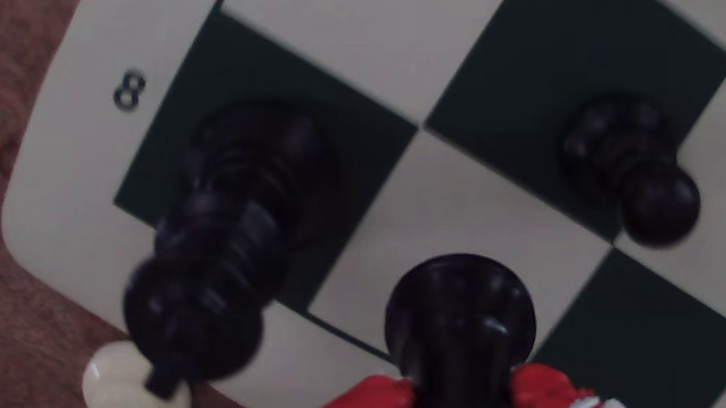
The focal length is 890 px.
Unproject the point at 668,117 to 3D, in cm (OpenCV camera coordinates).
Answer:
(4.7, -1.4, 13.2)

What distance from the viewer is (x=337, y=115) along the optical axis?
13.4 centimetres

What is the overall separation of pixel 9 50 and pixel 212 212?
0.06 meters

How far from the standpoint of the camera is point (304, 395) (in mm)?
151

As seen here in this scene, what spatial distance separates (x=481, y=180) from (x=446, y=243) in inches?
0.46

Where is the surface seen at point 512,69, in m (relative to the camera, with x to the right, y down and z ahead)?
(0.022, -0.020, 0.130)

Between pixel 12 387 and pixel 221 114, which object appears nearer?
pixel 221 114

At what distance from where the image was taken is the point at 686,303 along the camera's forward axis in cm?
14.2

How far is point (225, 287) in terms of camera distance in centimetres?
9.0

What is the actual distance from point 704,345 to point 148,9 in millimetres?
109

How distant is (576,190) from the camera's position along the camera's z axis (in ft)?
0.44

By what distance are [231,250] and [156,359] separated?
0.054 feet

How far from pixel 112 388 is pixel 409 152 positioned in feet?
0.21

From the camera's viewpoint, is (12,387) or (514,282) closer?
(514,282)

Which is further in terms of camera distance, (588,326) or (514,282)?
(588,326)

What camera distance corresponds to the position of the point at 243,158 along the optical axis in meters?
0.12

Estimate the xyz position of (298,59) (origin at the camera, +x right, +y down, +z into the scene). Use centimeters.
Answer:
(-1.0, -2.2, 13.1)

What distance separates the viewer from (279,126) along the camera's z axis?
5.10 inches

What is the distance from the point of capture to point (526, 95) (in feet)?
0.43

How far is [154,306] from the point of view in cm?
9.0

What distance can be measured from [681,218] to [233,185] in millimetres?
60
